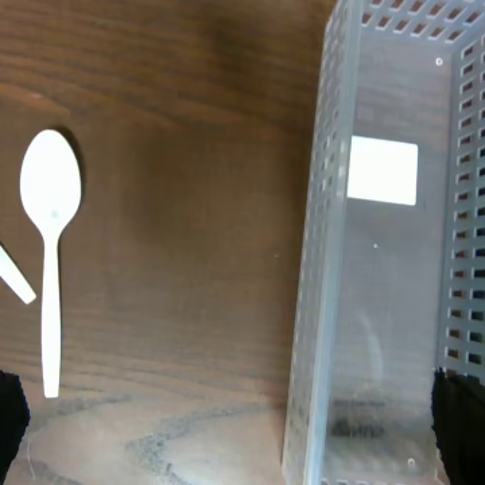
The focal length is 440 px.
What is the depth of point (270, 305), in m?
0.300
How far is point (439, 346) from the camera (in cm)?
30.6
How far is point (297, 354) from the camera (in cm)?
29.1
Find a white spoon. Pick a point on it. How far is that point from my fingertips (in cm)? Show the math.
Where the fingertips would meet: at (219, 397), depth ≈ 9.5 cm
White spoon: at (49, 173), depth ≈ 28.6 cm
Ahead = object depth - fingertip depth = 28.6 - 9.5 = 19.1 cm
Right of the fingertips ≈ -11.3 cm
Down from the fingertips ≈ -7.9 cm
Distance = √(ahead² + right² + down²) = √(19.1² + (-11.3)² + (-7.9)²) = 23.6 cm
